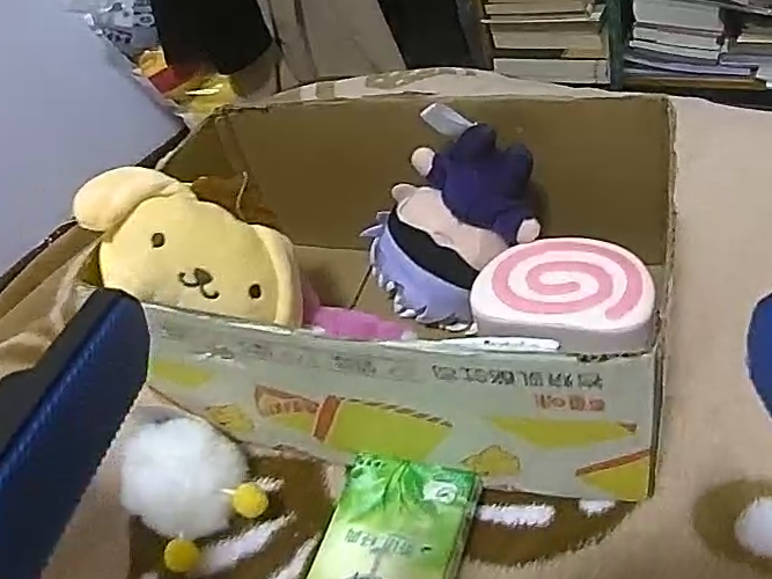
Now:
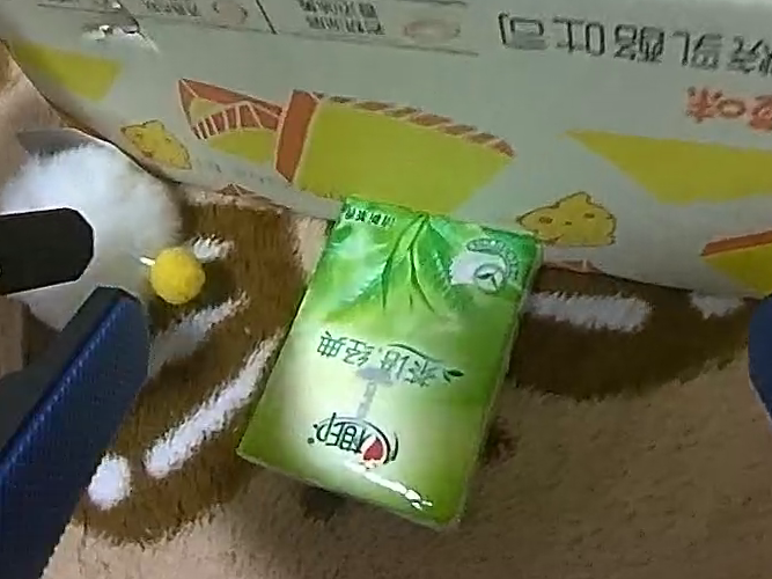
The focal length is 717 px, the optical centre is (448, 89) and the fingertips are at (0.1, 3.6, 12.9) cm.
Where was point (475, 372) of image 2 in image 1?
[440, 548]
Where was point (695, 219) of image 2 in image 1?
[564, 457]
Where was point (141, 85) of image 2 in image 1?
[227, 384]
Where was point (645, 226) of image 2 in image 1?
[536, 462]
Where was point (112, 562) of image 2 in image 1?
out of view
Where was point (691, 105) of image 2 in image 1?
[537, 402]
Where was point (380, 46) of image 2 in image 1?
[374, 378]
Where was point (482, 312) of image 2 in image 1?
[442, 514]
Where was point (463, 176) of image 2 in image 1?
[426, 439]
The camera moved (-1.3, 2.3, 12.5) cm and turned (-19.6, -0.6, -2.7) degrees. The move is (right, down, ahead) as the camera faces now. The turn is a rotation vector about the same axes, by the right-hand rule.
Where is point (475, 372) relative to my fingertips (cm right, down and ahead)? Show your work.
Same point in image 1: (440, 548)
Lens distortion: too large to triangulate
Depth ≈ 15.4 cm
Right of the camera ≈ 0.6 cm
Down from the camera ≈ 6.5 cm
Offset = (right, down, depth) − fingertips = (0.6, 6.5, 15.4) − (0.1, 3.6, 12.9) = (0.5, 2.9, 2.5) cm
Is that point where the fingertips would close? no
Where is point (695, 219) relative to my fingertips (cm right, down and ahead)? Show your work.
Same point in image 1: (564, 457)
Lens distortion: noticeable, but triangulation still works here
With the camera's turn undone = (564, 457) rotated by (19.6, 0.6, 2.7) degrees = (549, 189)
Disparity in x = 549 − 695 = -146 px
Pixels from centre = 549 − 448 = 101 px
Depth = (focal length × move right − pixels from centre × move ahead) / disparity = (717 × (-1.3) − 101 × 12.5) / (-146) = (-932.1 − 1262.5) / (-146) = -2194.6 / (-146) = 15.0 cm
Right of the camera ≈ 5.4 cm
Down from the camera ≈ 2.9 cm
Offset = (right, down, depth) − fingertips = (5.4, 2.9, 15.0) − (0.1, 3.6, 12.9) = (5.3, -0.7, 2.1) cm
Is that point where the fingertips would close? no
